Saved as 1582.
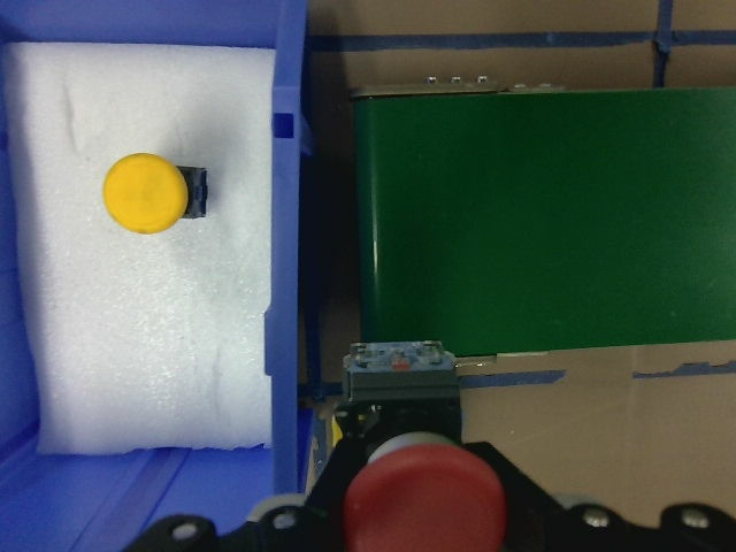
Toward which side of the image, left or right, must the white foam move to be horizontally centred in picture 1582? right
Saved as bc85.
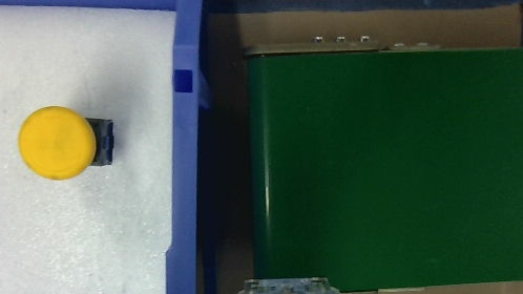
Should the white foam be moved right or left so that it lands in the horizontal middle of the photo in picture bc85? right
